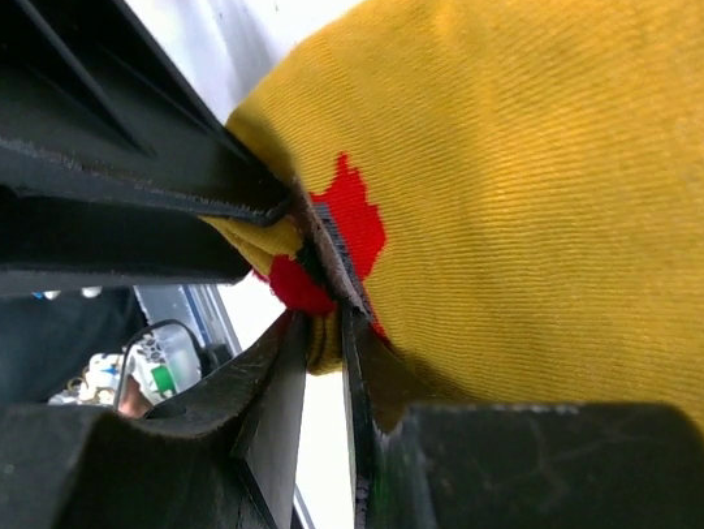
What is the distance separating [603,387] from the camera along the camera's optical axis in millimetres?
75

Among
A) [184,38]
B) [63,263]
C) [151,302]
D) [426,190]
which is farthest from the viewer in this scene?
[151,302]

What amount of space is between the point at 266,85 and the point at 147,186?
37 millimetres

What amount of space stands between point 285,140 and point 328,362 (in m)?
0.062

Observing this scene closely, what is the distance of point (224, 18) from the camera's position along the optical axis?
6.49 inches

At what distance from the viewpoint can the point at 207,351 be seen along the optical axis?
35.7 centimetres

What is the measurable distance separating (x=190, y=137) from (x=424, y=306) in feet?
0.244

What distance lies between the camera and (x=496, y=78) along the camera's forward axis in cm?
7.3

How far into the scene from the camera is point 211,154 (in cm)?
12.9

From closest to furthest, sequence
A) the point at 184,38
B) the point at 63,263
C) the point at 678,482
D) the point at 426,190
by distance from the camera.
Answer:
the point at 678,482 → the point at 426,190 → the point at 63,263 → the point at 184,38

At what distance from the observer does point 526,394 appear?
0.088 m

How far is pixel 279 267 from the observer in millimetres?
138

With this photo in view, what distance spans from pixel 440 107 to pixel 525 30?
19mm

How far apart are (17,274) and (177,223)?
0.148 ft

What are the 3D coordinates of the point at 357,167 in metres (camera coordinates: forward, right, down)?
(0.106, 0.001, -0.020)

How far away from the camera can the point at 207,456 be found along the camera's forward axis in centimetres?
4.7

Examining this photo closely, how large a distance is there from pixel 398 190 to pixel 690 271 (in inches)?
2.00

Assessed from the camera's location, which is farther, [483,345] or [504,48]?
[483,345]

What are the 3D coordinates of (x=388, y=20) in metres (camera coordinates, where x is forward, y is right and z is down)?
(0.086, 0.006, -0.042)

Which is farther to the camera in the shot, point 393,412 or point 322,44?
point 322,44

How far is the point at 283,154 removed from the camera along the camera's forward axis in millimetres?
126

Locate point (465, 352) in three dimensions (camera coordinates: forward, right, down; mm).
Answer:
(96, 21, 16)

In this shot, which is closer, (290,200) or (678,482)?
(678,482)
